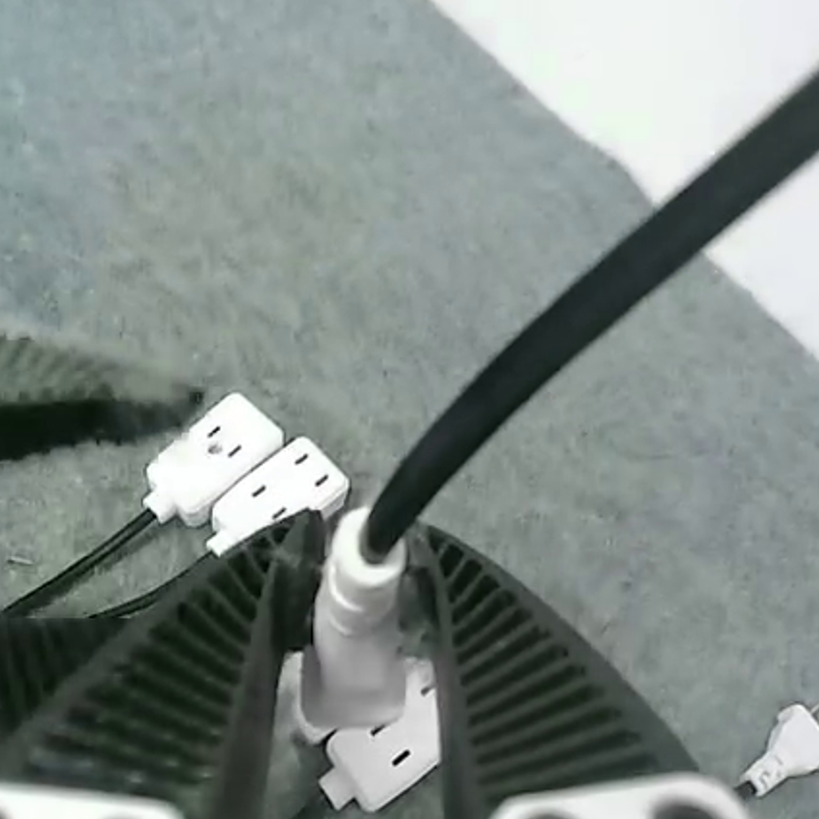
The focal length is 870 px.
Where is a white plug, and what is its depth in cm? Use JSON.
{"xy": [236, 437], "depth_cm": 33.6}
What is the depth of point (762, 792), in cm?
32.1
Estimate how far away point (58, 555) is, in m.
0.32
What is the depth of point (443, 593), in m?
0.11
